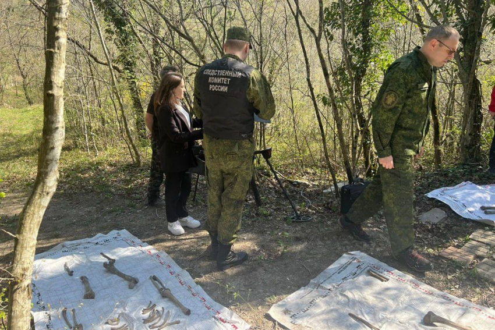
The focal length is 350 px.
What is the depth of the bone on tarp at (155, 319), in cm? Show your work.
Edges: (143, 318), (163, 318)
Actual span ≈ 15.0 cm
Span in pixels = 163 - 143 = 20 px
Depth = focal length · actual span / span in pixels = 350 · 15.0 / 20 = 262.5 cm
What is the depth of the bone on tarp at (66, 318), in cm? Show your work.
Edges: (64, 307), (70, 329)
Actual span ≈ 16.3 cm
Span in pixels = √((70 - 64)² + (329 - 307)²) = 23 px
Depth = focal length · actual span / span in pixels = 350 · 16.3 / 23 = 248.0 cm
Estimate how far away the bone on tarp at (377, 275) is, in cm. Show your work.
Edges: (367, 270), (388, 281)
Actual span ≈ 19.2 cm
Span in pixels = √((388 - 367)² + (281 - 270)²) = 24 px
Depth = focal length · actual span / span in pixels = 350 · 19.2 / 24 = 280.0 cm
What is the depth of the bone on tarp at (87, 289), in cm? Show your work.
Edges: (85, 276), (89, 299)
Actual span ≈ 19.0 cm
Span in pixels = √((89 - 85)² + (299 - 276)²) = 23 px
Depth = focal length · actual span / span in pixels = 350 · 19.0 / 23 = 289.1 cm
